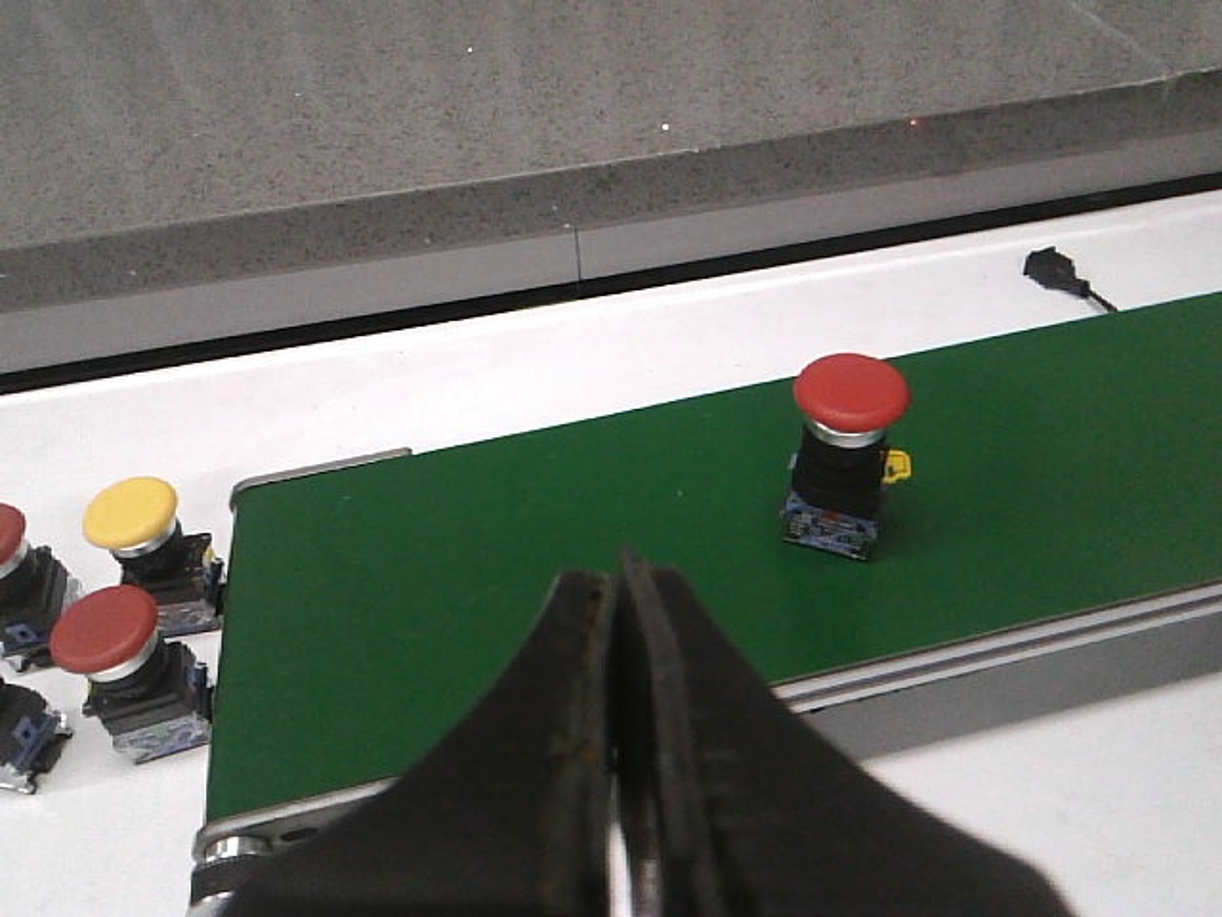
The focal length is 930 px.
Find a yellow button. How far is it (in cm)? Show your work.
Pixel: (134, 511)
Edge pixels: (86, 513), (174, 513)
Apparent size = 174 - 86 = 88 px
Physical size ≈ 3.6 cm
Depth = focal length · physical size / apparent size = 930 · 3.6 / 88 = 38.0 cm
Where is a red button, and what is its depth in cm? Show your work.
Pixel: (854, 392)
Edge pixels: (795, 393), (909, 393)
Apparent size = 909 - 795 = 114 px
Physical size ≈ 3.8 cm
Depth = focal length · physical size / apparent size = 930 · 3.8 / 114 = 31.0 cm
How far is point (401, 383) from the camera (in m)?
0.558
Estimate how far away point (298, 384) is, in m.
0.562
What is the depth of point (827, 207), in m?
0.600
